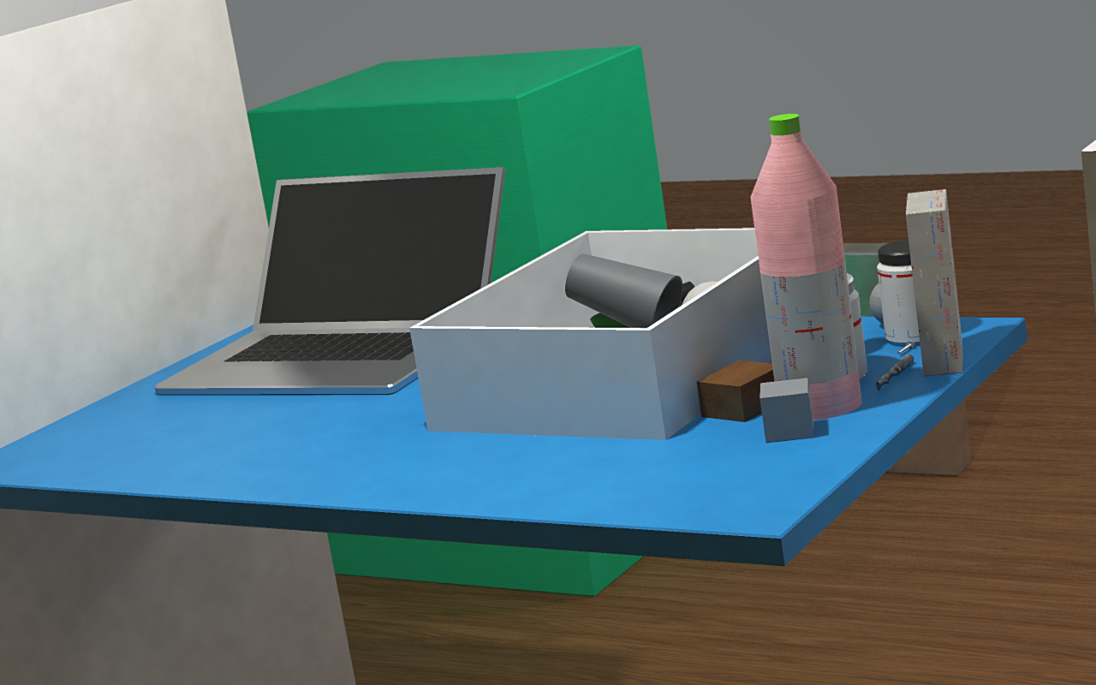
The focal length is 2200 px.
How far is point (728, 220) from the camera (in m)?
7.016
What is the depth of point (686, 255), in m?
2.668
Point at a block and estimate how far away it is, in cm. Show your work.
Pixel: (734, 390)
Opposite edges: (698, 391), (759, 391)
Apparent size = 759 - 698 = 61 px
True size ~ 6.6 cm
Distance from the camera = focal length * true size / apparent size = 2200 * 6.6 / 61 = 238.0 cm
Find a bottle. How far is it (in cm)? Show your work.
Pixel: (805, 272)
Opposite edges: (783, 115), (821, 419)
Apparent size = sqrt((821 - 783)**2 + (419 - 115)**2) = 306 px
True size ~ 31.7 cm
Distance from the camera = focal length * true size / apparent size = 2200 * 31.7 / 306 = 227.9 cm
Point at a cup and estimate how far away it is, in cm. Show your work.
Pixel: (623, 290)
Opposite edges: (566, 280), (678, 307)
Apparent size = sqrt((678 - 566)**2 + (307 - 280)**2) = 115 px
True size ~ 12.8 cm
Distance from the camera = focal length * true size / apparent size = 2200 * 12.8 / 115 = 244.9 cm
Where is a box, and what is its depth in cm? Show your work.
Pixel: (934, 282)
Opposite edges: (924, 192), (944, 373)
Apparent size = sqrt((944 - 924)**2 + (373 - 192)**2) = 182 px
True size ~ 19.6 cm
Distance from the camera = focal length * true size / apparent size = 2200 * 19.6 / 182 = 236.9 cm
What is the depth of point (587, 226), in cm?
413.5
